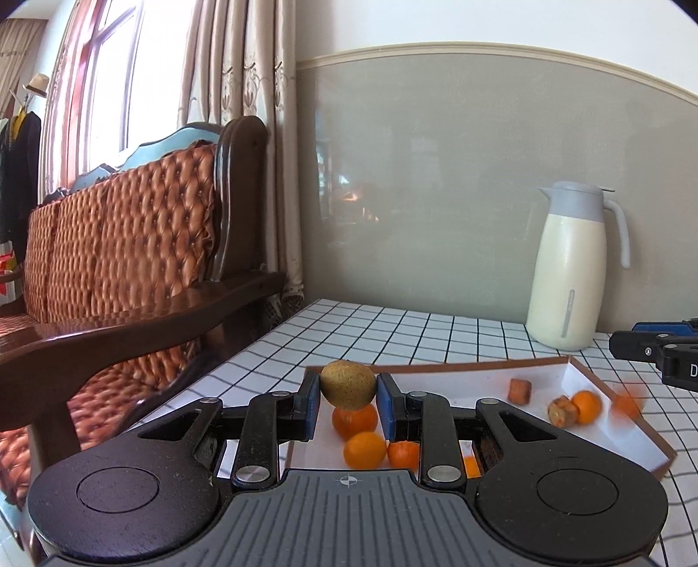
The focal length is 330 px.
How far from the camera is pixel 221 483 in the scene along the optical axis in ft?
0.191

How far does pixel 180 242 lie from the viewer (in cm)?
57.8

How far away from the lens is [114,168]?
784 millimetres

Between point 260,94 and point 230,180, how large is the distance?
231 mm

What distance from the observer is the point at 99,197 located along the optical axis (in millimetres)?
736

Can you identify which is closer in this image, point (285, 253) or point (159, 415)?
point (159, 415)

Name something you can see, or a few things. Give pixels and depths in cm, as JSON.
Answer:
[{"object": "black grid", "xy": [393, 332], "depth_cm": 54.0}, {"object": "grey lid", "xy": [576, 200], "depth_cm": 39.4}, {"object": "brownish-green kiwi", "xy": [348, 385], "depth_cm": 13.9}]

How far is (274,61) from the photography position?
1.890 feet

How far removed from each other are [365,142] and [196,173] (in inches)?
13.73

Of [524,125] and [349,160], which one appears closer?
[524,125]

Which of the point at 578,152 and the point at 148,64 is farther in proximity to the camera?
the point at 148,64

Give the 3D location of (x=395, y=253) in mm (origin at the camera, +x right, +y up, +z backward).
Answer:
(95, 98, -662)

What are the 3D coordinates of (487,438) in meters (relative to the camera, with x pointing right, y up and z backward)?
(0.039, -0.038, -0.080)

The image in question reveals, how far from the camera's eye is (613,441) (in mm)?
236

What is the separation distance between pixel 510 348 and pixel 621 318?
0.316m

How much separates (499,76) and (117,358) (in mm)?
781

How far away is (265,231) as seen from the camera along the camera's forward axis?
678 mm

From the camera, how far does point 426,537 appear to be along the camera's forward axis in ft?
0.141
